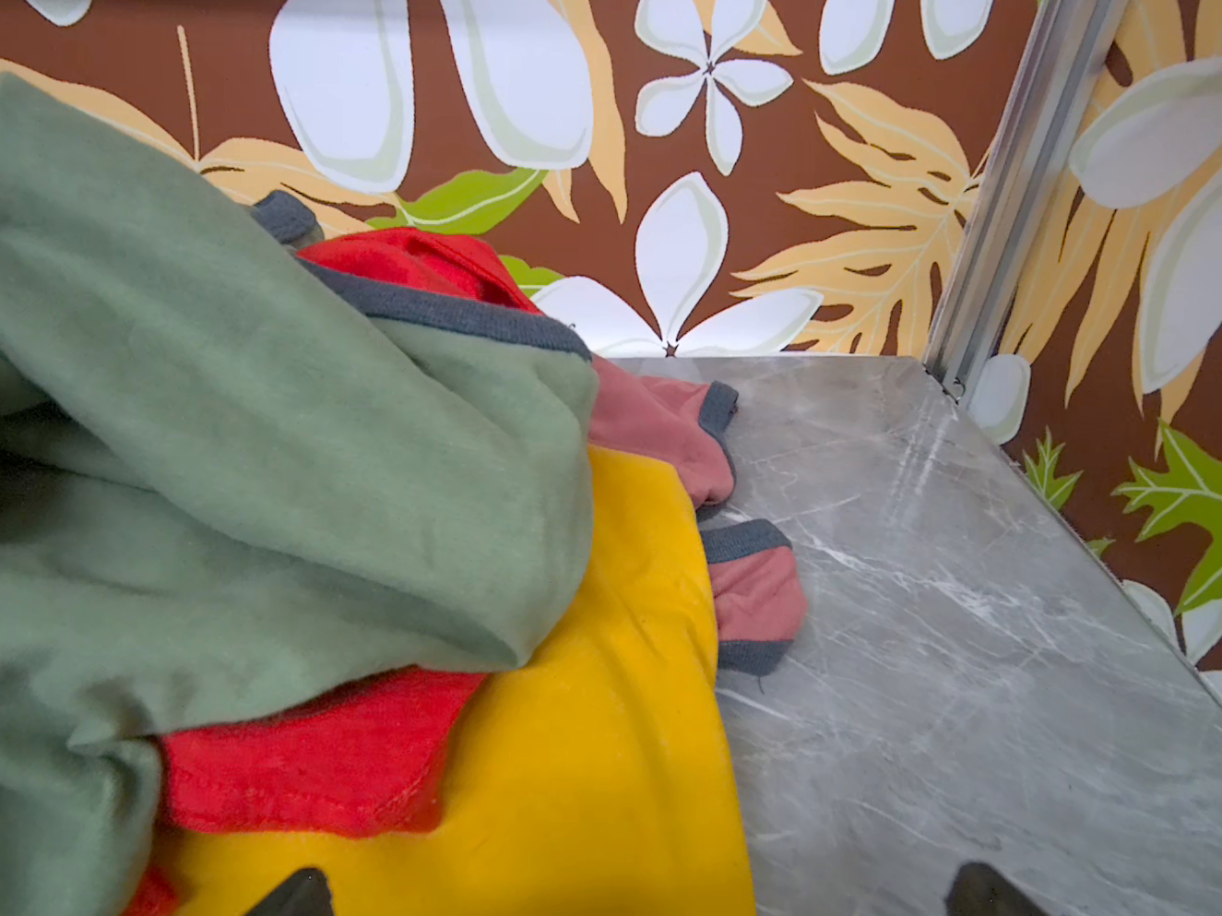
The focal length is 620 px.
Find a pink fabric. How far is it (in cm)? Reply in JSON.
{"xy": [758, 597], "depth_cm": 24.8}
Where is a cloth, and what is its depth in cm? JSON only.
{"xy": [143, 493], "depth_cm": 14.9}
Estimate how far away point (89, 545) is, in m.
0.137
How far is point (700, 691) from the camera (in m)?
0.206
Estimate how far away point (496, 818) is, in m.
0.170
